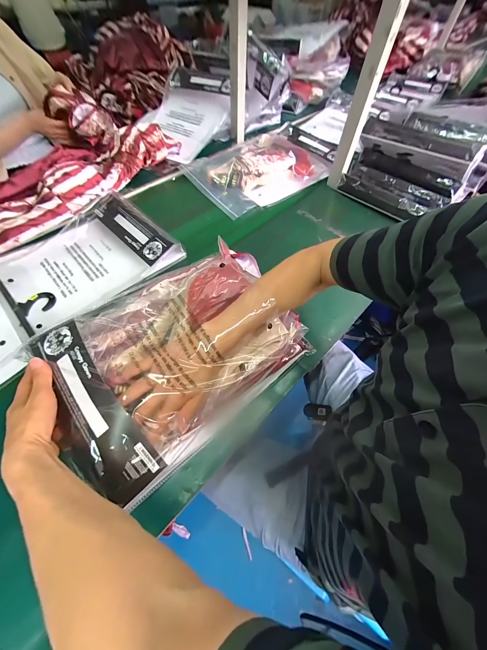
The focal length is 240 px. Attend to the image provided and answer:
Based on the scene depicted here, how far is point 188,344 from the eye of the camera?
36.5 cm

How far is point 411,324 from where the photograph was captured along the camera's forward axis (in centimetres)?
24.6

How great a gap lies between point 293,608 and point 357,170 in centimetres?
142.1

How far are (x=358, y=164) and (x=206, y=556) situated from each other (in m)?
1.401

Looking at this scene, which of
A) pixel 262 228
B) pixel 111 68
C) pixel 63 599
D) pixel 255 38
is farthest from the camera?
pixel 111 68

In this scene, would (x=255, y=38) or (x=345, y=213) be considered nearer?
(x=345, y=213)

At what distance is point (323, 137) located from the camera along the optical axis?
957mm

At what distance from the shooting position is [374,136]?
67.0cm

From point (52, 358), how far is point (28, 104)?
40.82 inches

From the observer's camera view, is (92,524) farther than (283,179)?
No

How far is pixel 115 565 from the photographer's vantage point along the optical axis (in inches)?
7.32

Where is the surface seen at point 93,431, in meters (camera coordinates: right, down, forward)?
(-0.203, 0.144, 0.325)

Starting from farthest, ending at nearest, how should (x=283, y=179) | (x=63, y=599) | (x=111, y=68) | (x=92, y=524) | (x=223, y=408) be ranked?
(x=111, y=68), (x=283, y=179), (x=223, y=408), (x=92, y=524), (x=63, y=599)

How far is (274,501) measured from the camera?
18.56 inches

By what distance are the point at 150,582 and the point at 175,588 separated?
0.020 meters

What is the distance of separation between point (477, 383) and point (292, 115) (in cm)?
135.2

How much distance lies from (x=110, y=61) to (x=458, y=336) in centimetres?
195.6

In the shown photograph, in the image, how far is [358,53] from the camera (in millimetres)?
1392

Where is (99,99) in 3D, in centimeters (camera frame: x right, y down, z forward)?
(-77.7, -121.0, 128.7)

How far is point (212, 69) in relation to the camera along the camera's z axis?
0.937 metres

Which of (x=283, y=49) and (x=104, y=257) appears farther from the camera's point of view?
(x=283, y=49)

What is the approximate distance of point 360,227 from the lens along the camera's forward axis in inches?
26.44

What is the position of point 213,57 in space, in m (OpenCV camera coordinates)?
(-0.119, -1.052, 0.942)
